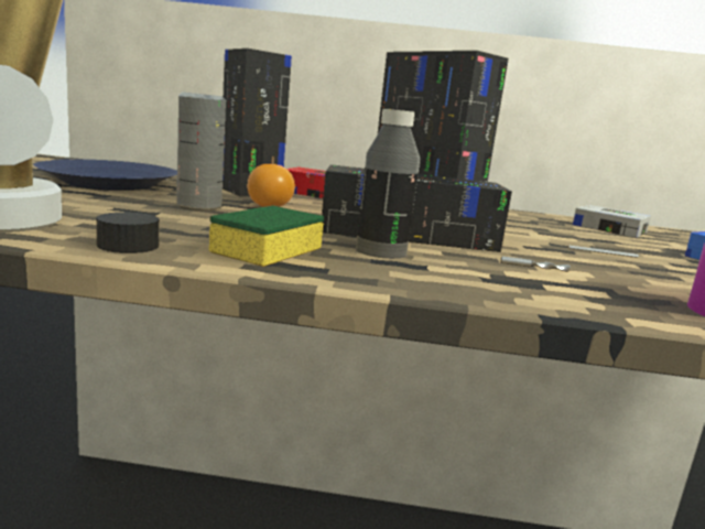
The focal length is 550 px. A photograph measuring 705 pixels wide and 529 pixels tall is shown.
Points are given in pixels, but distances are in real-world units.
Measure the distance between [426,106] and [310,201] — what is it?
21.4cm

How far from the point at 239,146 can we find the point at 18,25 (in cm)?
33.3

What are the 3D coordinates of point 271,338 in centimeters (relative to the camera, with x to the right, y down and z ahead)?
(-18.0, 16.6, 121.4)

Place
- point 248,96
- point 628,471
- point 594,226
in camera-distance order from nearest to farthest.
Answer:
point 248,96 → point 594,226 → point 628,471

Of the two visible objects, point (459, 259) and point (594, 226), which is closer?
point (459, 259)

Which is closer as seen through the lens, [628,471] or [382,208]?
[382,208]

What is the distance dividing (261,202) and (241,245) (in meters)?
0.247

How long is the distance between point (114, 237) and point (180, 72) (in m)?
0.744

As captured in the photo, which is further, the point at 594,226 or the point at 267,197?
the point at 594,226

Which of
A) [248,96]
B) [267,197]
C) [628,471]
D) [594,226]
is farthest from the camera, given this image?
[628,471]

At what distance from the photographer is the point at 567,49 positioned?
3.312 feet

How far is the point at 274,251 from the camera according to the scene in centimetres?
46.4

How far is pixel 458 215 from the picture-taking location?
0.595 m

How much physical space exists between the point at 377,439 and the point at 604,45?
0.936 m

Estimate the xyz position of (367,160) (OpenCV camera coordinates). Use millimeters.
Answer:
(14, -99, 519)

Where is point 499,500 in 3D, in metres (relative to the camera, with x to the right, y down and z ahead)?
(0.342, 0.550, 1.269)

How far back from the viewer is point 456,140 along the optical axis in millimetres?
709

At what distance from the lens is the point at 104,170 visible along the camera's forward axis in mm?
818

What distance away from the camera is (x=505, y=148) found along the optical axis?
1065 millimetres

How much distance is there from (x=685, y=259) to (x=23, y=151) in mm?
735

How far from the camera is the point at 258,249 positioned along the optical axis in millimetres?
454

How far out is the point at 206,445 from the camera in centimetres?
130.1

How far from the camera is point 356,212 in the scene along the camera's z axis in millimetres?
598
